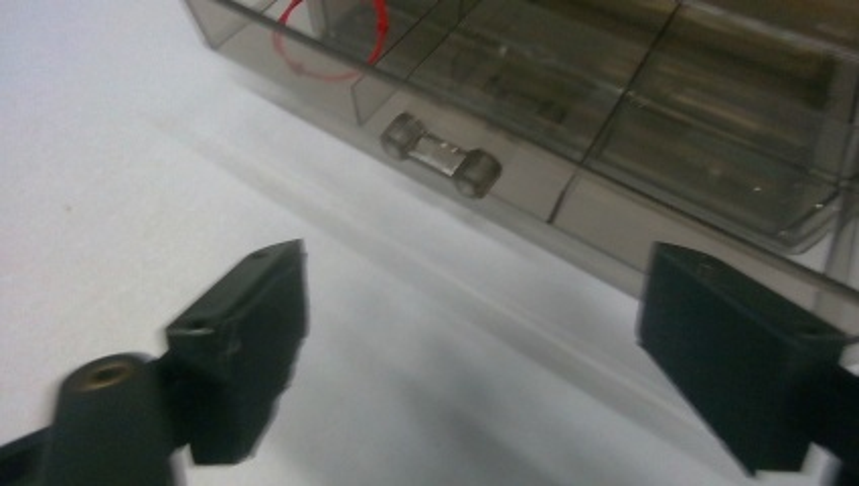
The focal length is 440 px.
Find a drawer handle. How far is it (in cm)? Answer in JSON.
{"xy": [410, 144], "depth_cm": 12.8}
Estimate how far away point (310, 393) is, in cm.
14.0
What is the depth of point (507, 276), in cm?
16.2
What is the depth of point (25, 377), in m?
0.141
